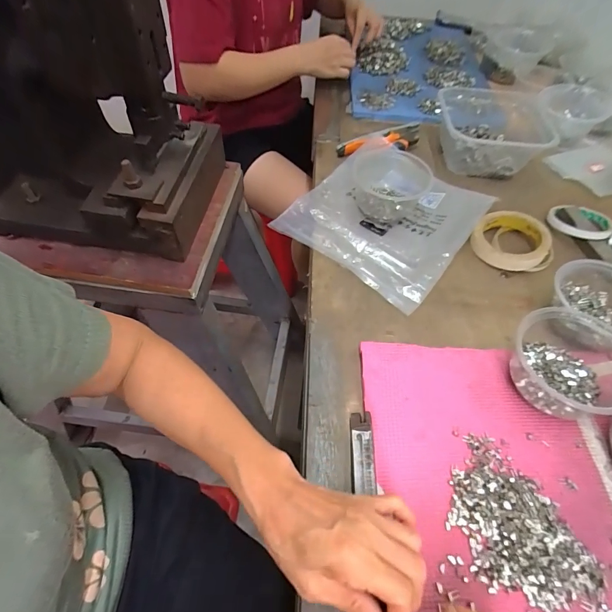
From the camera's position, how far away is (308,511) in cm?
27.1

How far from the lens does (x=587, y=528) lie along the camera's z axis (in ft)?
1.060

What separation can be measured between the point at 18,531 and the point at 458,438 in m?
0.352

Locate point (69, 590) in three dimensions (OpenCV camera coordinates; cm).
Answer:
(-19.9, 24.0, 31.1)

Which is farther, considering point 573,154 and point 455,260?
point 573,154

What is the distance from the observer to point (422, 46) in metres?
0.875

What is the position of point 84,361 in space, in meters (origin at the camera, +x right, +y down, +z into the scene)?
(-0.167, 0.042, 0.279)

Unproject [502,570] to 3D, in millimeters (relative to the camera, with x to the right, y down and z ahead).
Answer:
(160, 215, 300)

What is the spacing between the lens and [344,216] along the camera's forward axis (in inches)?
21.88

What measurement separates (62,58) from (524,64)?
873 millimetres

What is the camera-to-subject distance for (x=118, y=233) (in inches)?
19.98

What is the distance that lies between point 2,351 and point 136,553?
303 mm

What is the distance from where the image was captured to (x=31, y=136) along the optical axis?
46.8cm

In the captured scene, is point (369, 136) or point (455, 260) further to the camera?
point (369, 136)

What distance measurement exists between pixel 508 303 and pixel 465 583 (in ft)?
1.038

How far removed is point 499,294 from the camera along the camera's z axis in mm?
484

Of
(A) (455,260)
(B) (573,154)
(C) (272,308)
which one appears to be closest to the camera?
(A) (455,260)

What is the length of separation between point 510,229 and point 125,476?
61.3 centimetres

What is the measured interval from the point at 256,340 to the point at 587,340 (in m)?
0.973

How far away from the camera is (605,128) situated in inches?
28.52

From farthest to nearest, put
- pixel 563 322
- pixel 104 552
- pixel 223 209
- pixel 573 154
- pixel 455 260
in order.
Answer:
pixel 573 154 → pixel 223 209 → pixel 455 260 → pixel 563 322 → pixel 104 552

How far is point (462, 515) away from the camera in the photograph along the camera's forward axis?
1.058 feet
